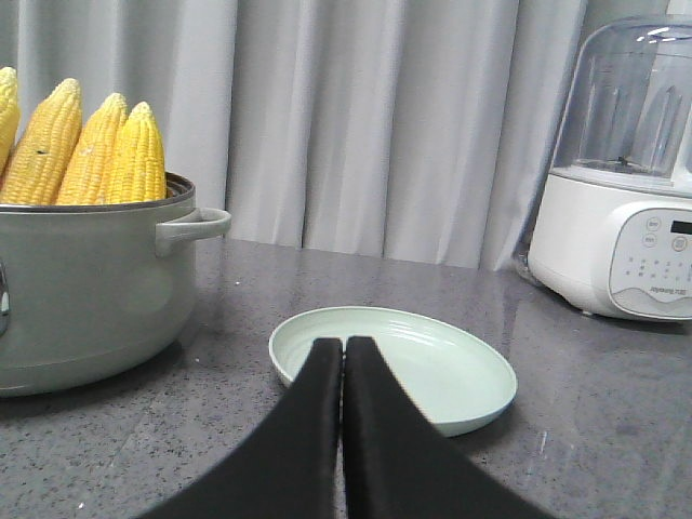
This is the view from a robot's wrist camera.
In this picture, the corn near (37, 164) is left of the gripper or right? left
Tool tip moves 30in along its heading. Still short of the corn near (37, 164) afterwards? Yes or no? no
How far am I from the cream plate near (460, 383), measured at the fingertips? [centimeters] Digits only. 34.3
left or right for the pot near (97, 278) left
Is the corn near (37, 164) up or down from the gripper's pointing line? down
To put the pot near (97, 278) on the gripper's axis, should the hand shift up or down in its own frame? down
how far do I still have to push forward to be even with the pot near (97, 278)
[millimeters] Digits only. 212
